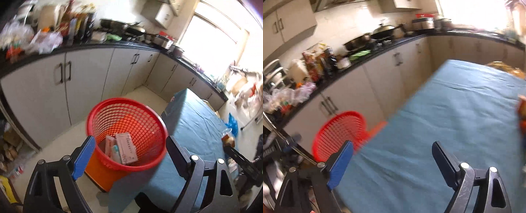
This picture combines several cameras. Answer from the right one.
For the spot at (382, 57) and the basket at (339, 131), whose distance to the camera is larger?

The spot at (382, 57) is more distant.

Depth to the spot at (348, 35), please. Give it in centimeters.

Around 109.8 centimeters.

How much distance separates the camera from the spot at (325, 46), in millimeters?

I'd estimate 707 millimeters.

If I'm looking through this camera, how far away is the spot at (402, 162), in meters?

Maybe 0.196 meters.

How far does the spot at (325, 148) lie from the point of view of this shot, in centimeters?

It's 32.5 centimeters away.

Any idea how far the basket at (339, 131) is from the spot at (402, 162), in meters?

Around 0.307 meters.

